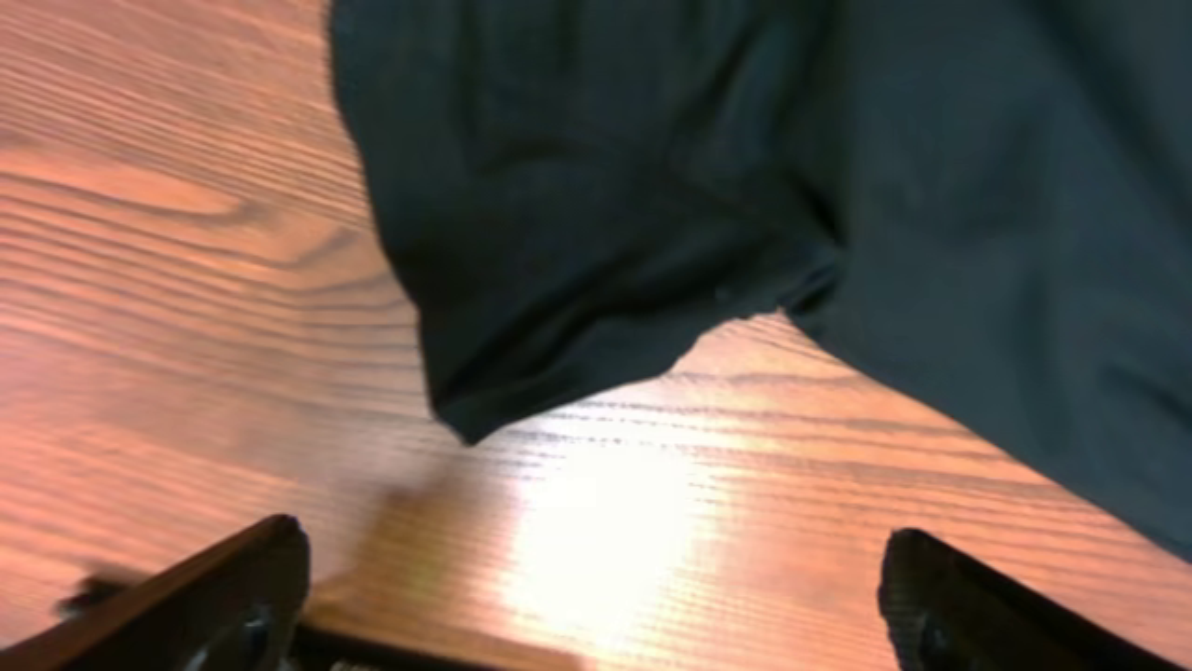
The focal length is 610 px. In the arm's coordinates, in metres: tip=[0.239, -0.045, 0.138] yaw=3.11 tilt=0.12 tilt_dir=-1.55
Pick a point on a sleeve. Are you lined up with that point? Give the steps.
Sleeve: at (559, 245)
Where the gripper would land: (598, 299)
Offset right in the image ≈ -0.015 m
Offset up in the image ≈ 0.021 m
Image right, in the arm's axes = (cos(yaw), sin(yaw)) = (cos(3.11), sin(3.11)) = (-1.000, 0.032)
Image up, in the arm's axes = (-sin(yaw), cos(yaw)) = (-0.032, -1.000)
Move = offset right · image right + offset up · image up = -0.015 · (-1.000, 0.032) + 0.021 · (-0.032, -1.000) = (0.014, -0.021) m
Goal = tip + move = (0.239, -0.045) + (0.014, -0.021) = (0.253, -0.066) m
Distance to move = √(0.014² + (-0.021)²) = 0.025 m
Lined up (within 0.02 m)? 0.025 ≥ 0.02, so no
